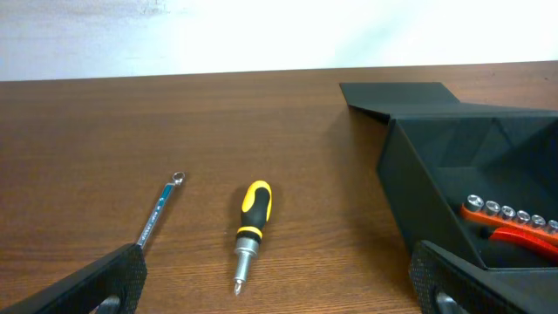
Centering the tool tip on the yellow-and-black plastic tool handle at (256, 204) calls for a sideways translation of 2 cm left.
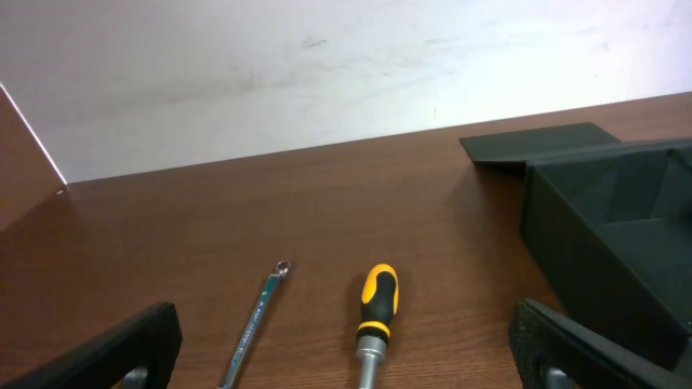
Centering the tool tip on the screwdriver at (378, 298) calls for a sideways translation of 3 cm right.
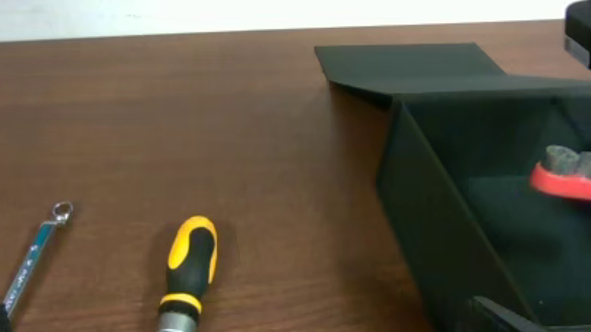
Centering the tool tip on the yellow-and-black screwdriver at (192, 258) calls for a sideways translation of 3 cm left.
